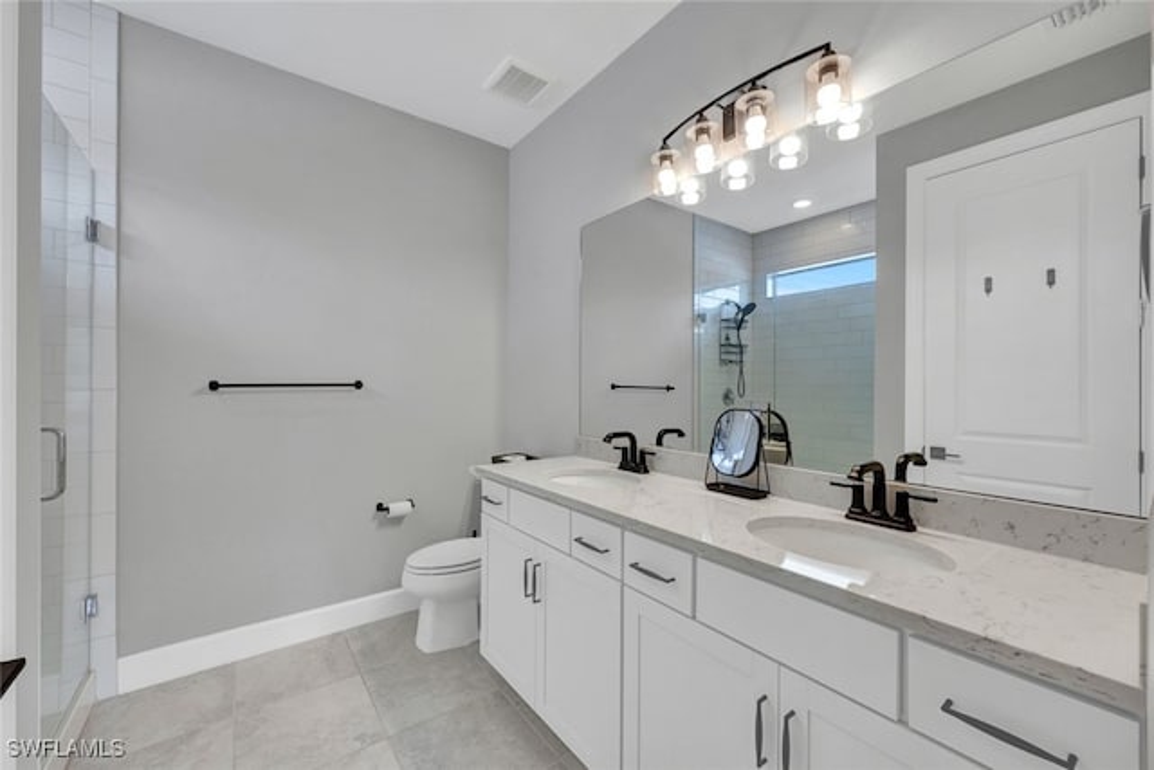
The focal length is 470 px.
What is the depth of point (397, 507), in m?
2.38
